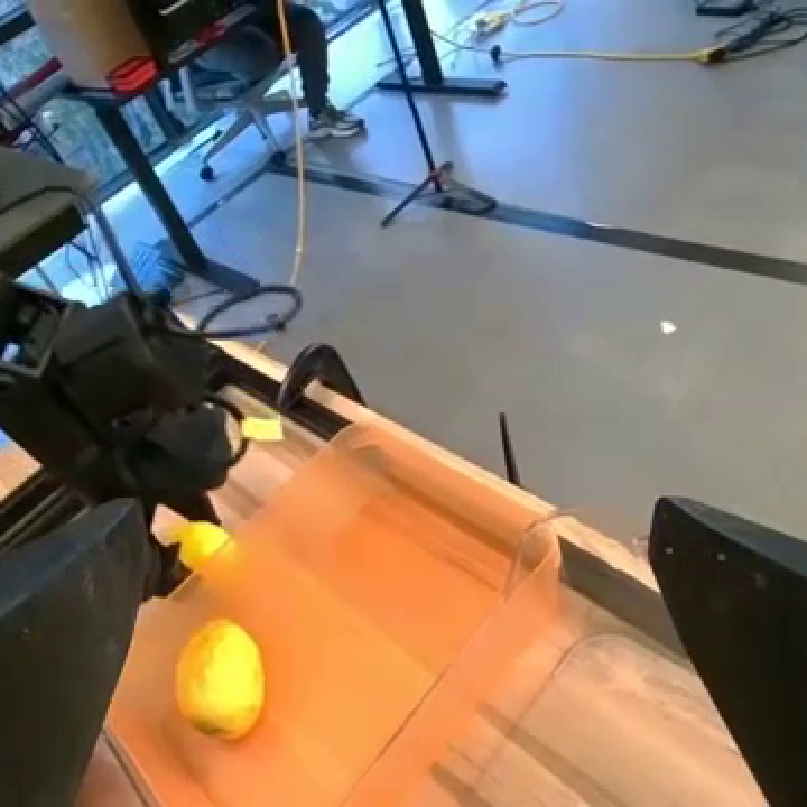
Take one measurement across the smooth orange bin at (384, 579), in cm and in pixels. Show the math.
Physical size ~ 19.2 cm
Opposite edges: (239, 532), (435, 756)
Size in pixels = sqrt((435 - 239)**2 + (756 - 532)**2) = 298 px
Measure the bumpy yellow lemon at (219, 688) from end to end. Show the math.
Physical size ~ 7.0 cm
Opposite edges: (219, 619), (219, 736)
Size in pixels = 736 - 619 = 117 px
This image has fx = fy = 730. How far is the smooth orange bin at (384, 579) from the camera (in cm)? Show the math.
Depth = focal length * physical size / size in pixels = 730 * 19.2 / 298 = 47.0 cm
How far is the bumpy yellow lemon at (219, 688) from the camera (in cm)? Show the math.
Depth = focal length * physical size / size in pixels = 730 * 7.0 / 117 = 43.7 cm
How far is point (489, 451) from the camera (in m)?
1.692
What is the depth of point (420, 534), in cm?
52.1
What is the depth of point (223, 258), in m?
2.828
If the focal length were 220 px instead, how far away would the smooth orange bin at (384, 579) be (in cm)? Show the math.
Depth = focal length * physical size / size in pixels = 220 * 19.2 / 298 = 14.2 cm
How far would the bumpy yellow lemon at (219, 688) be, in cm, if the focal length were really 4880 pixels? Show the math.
Depth = focal length * physical size / size in pixels = 4880 * 7.0 / 117 = 292.0 cm
